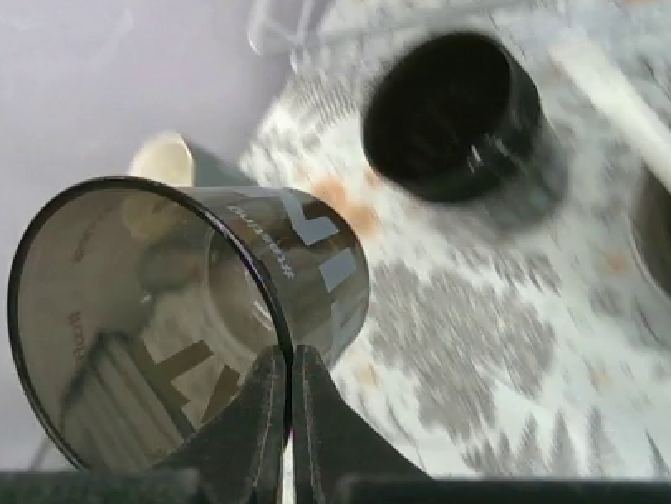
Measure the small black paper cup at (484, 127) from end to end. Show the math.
True span: about 11.6 cm
Opposite edges: (377, 88), (562, 156)
Span in pixels = sqrt((562 - 377)^2 + (156 - 88)^2) = 197 px
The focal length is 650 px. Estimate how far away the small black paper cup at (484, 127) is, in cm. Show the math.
Distance from the camera = focal length * true span / span in pixels = 650 * 11.6 / 197 = 38.3 cm
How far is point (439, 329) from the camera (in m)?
0.444
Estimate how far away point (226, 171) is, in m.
0.511
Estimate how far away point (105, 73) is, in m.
0.536
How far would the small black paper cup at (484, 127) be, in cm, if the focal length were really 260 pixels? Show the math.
Distance from the camera = focal length * true span / span in pixels = 260 * 11.6 / 197 = 15.3 cm
